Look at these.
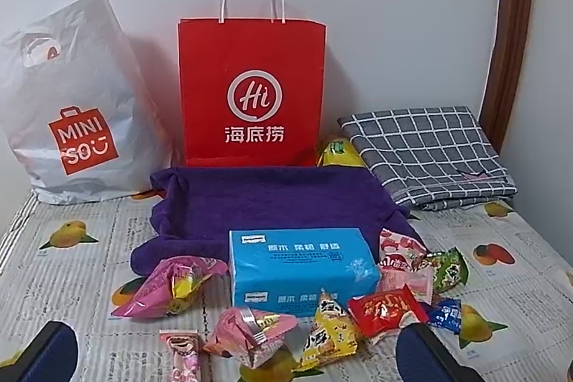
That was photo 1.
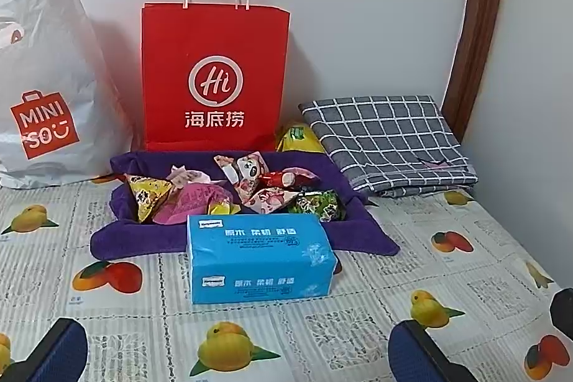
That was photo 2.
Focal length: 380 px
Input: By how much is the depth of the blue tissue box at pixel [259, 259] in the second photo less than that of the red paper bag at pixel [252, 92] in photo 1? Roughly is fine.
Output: 184 millimetres
